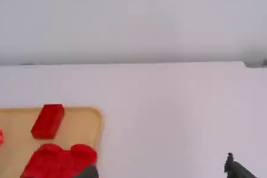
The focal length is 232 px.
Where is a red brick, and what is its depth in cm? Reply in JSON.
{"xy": [48, 121], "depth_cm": 38.2}
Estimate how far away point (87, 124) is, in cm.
40.6
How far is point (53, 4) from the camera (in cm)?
49.4
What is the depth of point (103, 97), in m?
0.466
